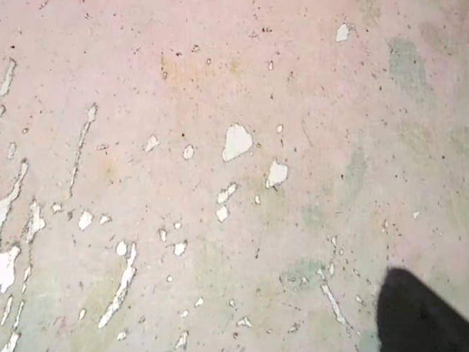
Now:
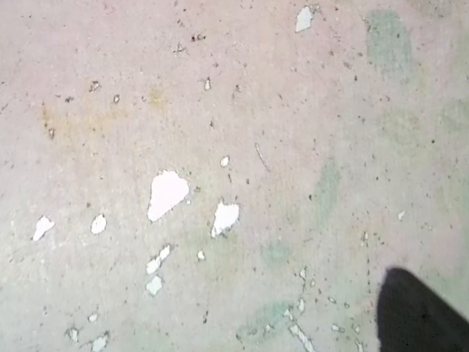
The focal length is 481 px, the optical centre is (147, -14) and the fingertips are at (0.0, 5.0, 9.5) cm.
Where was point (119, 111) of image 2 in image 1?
[210, 70]
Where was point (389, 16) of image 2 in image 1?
[408, 45]
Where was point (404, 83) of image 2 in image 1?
[419, 101]
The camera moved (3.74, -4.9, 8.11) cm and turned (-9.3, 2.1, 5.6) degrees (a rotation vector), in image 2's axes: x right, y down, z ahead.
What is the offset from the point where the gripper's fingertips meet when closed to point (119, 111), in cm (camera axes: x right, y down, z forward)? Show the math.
In image 1: (210, 70)
Lens distortion: small
With the camera's turn undone = (210, 70) rotated by (9.3, -2.1, -5.6) degrees = (195, -15)
Shift in y = -15 − 111 = -126 px
Pixels from centre = -15 − (-14) = -1 px
Depth = (focal length × move down − pixels from centre × move ahead) ÷ shift = (481 × (-4.9) − (-1) × 8.11) ÷ (-126) = (-2356.9 − (-8.11)) ÷ (-126) = -2348.79 ÷ (-126) = 18.6 cm
Right of the camera ≈ -1.1 cm
Down from the camera ≈ 4.5 cm
From the fingertips = (right, down, depth) − fingertips = (-1.1, 4.5, 18.6) − (0.0, 5.0, 9.5) = (-1.1, -0.5, 9.1) cm
Is that point where the fingertips would close? no
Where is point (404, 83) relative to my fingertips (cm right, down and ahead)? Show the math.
In image 1: (419, 101)
Lens distortion: small
With the camera's turn undone = (419, 101) rotated by (9.3, -2.1, -5.6) degrees = (397, -5)
Shift in y = -5 − 83 = -88 px
Pixels from centre = -5 − (-14) = 9 px
Depth = (focal length × move down − pixels from centre × move ahead) ÷ shift = (481 × (-4.9) − 9 × 8.11) ÷ (-88) = (-2356.9 − 72.99) ÷ (-88) = -2429.89 ÷ (-88) = 27.6 cm
Right of the camera ≈ 14.8 cm
Down from the camera ≈ 5.2 cm
From the fingertips = (right, down, depth) − fingertips = (14.8, 5.2, 27.6) − (0.0, 5.0, 9.5) = (14.8, 0.2, 18.1) cm
Is that point where the fingertips would close? no
